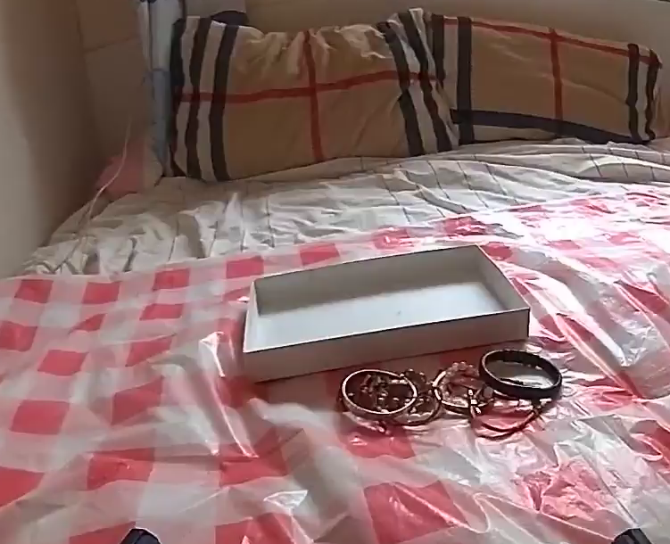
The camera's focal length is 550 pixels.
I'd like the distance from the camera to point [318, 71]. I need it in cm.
Close to 117.5 cm.
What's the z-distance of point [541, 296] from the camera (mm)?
About 607 mm.
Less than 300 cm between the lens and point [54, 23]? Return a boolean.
true
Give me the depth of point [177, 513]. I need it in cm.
35.4 cm, roughly.
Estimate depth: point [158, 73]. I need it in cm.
Around 115.7 cm.
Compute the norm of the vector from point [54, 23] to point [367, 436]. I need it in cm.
Best guess: 132.1 cm.
